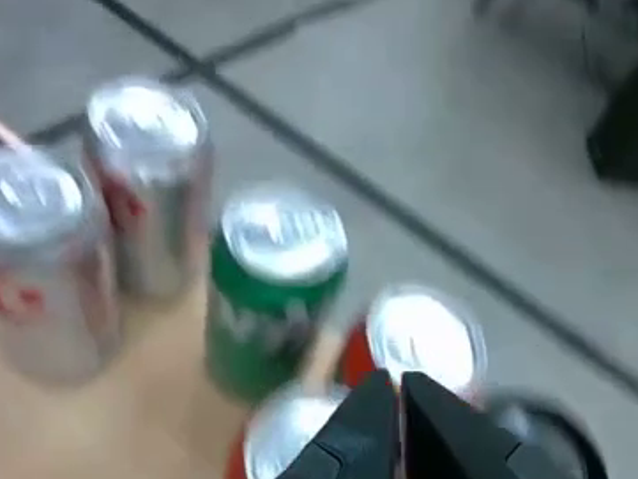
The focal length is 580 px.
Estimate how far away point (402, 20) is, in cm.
253.3
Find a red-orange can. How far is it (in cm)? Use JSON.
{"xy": [417, 333], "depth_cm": 24.8}
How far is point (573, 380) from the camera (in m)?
1.667
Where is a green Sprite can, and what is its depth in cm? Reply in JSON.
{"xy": [280, 246], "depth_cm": 25.5}
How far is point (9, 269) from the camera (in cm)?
23.5
